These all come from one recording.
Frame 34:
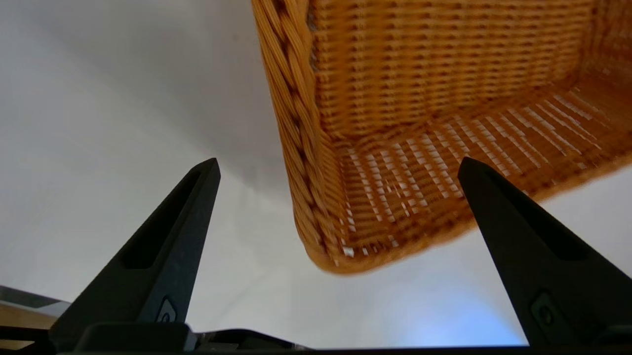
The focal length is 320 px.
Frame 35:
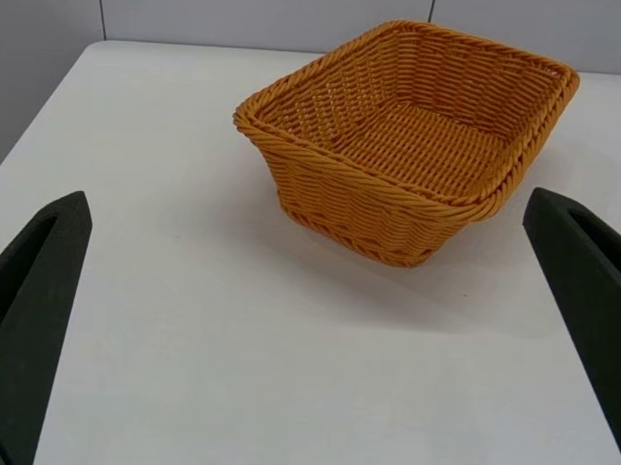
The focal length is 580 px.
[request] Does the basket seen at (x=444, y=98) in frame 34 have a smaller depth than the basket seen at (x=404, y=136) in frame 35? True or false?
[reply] True.
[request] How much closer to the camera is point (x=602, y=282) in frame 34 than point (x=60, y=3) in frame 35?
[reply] 587 mm.
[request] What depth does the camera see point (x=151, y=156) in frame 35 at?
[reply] Approximately 504 mm.
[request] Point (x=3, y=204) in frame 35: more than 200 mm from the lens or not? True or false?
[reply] True.
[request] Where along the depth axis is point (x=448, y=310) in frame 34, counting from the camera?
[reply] Approximately 446 mm.
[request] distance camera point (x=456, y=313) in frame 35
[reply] Approximately 407 mm.
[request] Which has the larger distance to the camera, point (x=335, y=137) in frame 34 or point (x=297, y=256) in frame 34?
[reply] Point (x=297, y=256) in frame 34.
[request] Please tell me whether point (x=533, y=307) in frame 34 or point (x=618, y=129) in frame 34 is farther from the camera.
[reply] Point (x=618, y=129) in frame 34.
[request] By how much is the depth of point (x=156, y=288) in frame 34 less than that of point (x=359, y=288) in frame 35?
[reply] 343 mm.
